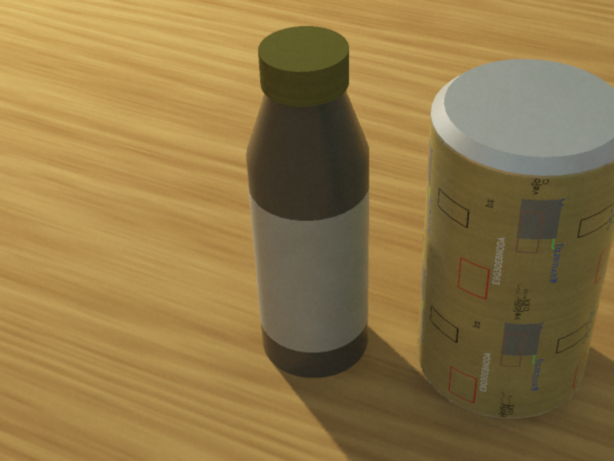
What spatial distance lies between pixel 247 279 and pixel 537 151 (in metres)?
0.18

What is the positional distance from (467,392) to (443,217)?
76mm

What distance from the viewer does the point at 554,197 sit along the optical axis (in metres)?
0.30

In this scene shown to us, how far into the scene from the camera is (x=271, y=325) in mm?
387

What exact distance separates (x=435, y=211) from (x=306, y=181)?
4.5 cm

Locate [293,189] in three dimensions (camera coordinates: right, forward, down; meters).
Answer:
(-0.005, 0.335, -0.014)

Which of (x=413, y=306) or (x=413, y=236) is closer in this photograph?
(x=413, y=306)

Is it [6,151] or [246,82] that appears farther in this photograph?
[246,82]

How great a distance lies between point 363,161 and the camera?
343 millimetres

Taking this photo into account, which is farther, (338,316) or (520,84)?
(338,316)

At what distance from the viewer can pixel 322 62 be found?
1.040ft

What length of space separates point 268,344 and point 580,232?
0.14 meters

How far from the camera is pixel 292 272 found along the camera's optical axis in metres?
0.36

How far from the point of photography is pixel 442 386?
0.38m

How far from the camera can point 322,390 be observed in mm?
391

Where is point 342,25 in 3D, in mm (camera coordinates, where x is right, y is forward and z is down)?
(22, 617, -128)

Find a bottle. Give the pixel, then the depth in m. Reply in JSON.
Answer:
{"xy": [309, 205], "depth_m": 0.339}

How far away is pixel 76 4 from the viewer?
2.136 feet
